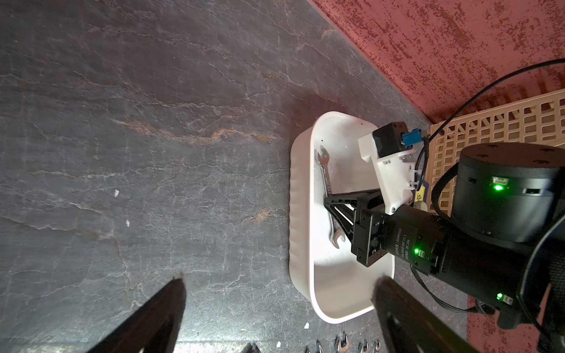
distance the small silver open-end wrench seen at (325, 174) to the spot at (282, 138) (inches) = 3.6
the small silver open-end wrench seen at (325, 174) z distance from camera (inches) = 12.9
farther target (the spot at (377, 311), the spot at (246, 217)) = spot at (246, 217)
the spot at (426, 66) / the spot at (73, 77) distance (inches) = 23.5
the spot at (270, 247) z-depth (inches) = 10.7
the spot at (377, 311) to the spot at (75, 229) dist (inches) = 9.6
